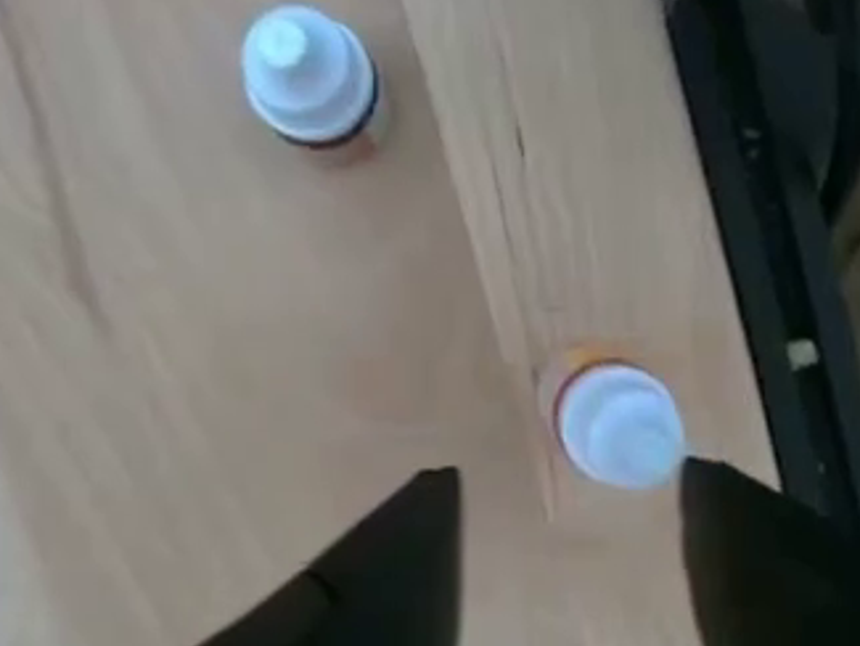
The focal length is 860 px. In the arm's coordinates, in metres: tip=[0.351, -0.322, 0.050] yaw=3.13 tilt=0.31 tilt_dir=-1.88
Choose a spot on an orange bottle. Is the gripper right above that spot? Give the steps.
Orange bottle: pixel (620, 422)
Going straight down, the gripper lands at: (517, 423)
Offset right in the picture: about 0.010 m
Offset up in the picture: about 0.006 m
Picture right, in the arm's axes = (cos(yaw), sin(yaw)) = (cos(3.13), sin(3.13)) = (-1.000, 0.012)
Picture up, in the arm's axes = (-sin(yaw), cos(yaw)) = (-0.012, -1.000)
Move = offset right * picture right + offset up * picture up = 0.010 * (-1.000, 0.012) + 0.006 * (-0.012, -1.000) = (-0.010, -0.006) m
Target = tip + move = (0.351, -0.322) + (-0.010, -0.006) = (0.341, -0.328) m
Length of the move = sqrt((-0.010)^2 + (-0.006)^2) = 0.012 m
Lined up (within 0.02 m)? 0.012 < 0.02, so yes
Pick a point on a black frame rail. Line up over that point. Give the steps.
Black frame rail: pixel (776, 271)
Going straight down, the gripper lands at: (517, 423)
Offset right in the picture: about 0.050 m
Offset up in the picture: about 0.028 m
Picture right, in the arm's axes = (cos(yaw), sin(yaw)) = (cos(3.13), sin(3.13)) = (-1.000, 0.012)
Picture up, in the arm's axes = (-sin(yaw), cos(yaw)) = (-0.012, -1.000)
Move = offset right * picture right + offset up * picture up = 0.050 * (-1.000, 0.012) + 0.028 * (-0.012, -1.000) = (-0.050, -0.027) m
Target = tip + move = (0.351, -0.322) + (-0.050, -0.027) = (0.301, -0.349) m
Length of the move = sqrt((-0.050)^2 + (-0.027)^2) = 0.057 m
Lined up to begin with (within 0.02 m)? 0.057 >= 0.02, so no
